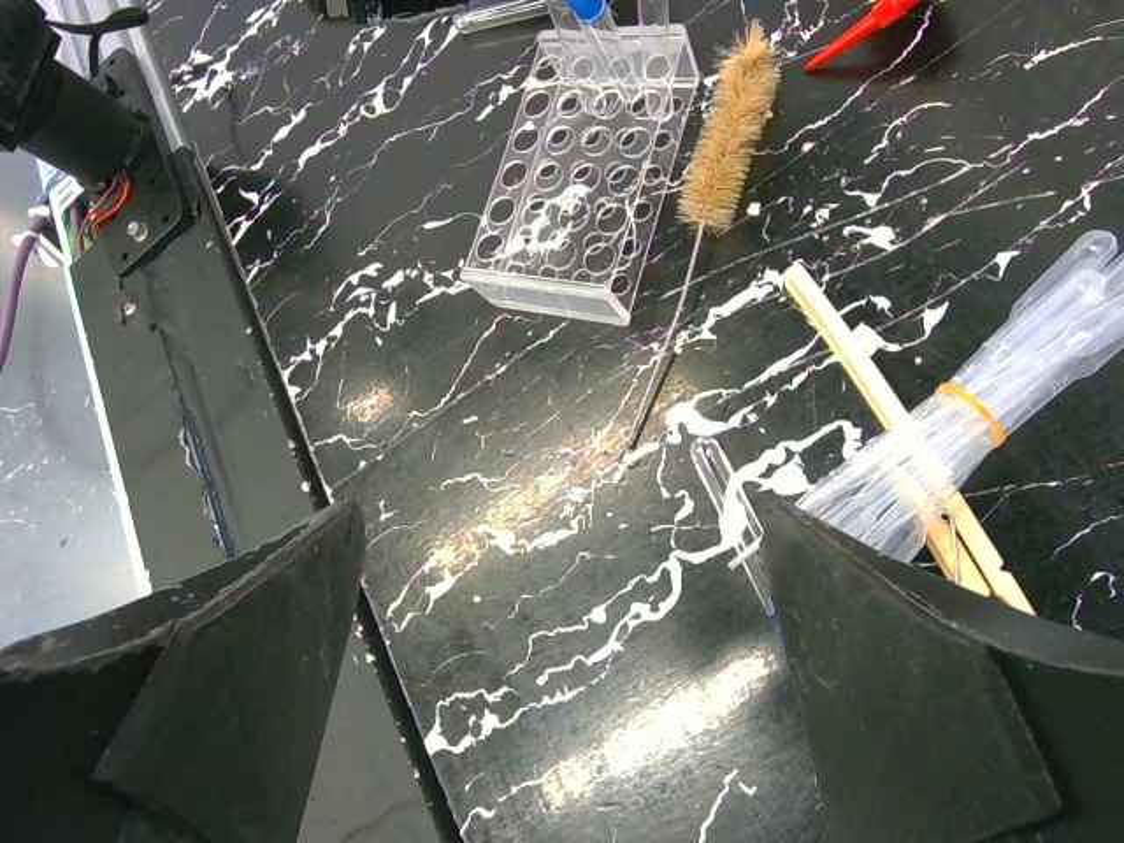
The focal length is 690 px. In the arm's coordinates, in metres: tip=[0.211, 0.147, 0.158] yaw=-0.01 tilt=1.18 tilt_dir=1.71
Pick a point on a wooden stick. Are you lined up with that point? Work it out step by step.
Wooden stick: pixel (966, 554)
Going straight down, the gripper lands at: (692, 568)
Error right in the picture ≈ 0.099 m
Error up in the picture ≈ 0.000 m
Picture right, in the arm's axes = (cos(yaw), sin(yaw)) = (cos(-0.01), sin(-0.01)) = (1.000, -0.010)
Picture up, in the arm's axes = (-sin(yaw), cos(yaw)) = (0.010, 1.000)
Move = error right × picture right + error up × picture up = 0.099 × (1.000, -0.010) + 0.000 × (0.010, 1.000) = (0.099, -0.001) m
New position = tip + move = (0.211, 0.147) + (0.099, -0.001) = (0.310, 0.146) m
Distance to move = √(0.099² + (-0.001)²) = 0.099 m
Lined up (within 0.02 m)? 0.099 ≥ 0.02, so no
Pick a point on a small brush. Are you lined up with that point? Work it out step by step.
Small brush: pixel (740, 113)
Going straight down, the gripper lands at: (692, 568)
Error right in the picture ≈ 0.037 m
Error up in the picture ≈ 0.196 m
Picture right, in the arm's axes = (cos(yaw), sin(yaw)) = (cos(-0.01), sin(-0.01)) = (1.000, -0.010)
Picture up, in the arm's axes = (-sin(yaw), cos(yaw)) = (0.010, 1.000)
Move = error right × picture right + error up × picture up = 0.037 × (1.000, -0.010) + 0.196 × (0.010, 1.000) = (0.039, 0.196) m
New position = tip + move = (0.211, 0.147) + (0.039, 0.196) = (0.250, 0.343) m
Distance to move = √(0.039² + 0.196²) = 0.200 m
Lined up (within 0.02 m)? 0.200 ≥ 0.02, so no
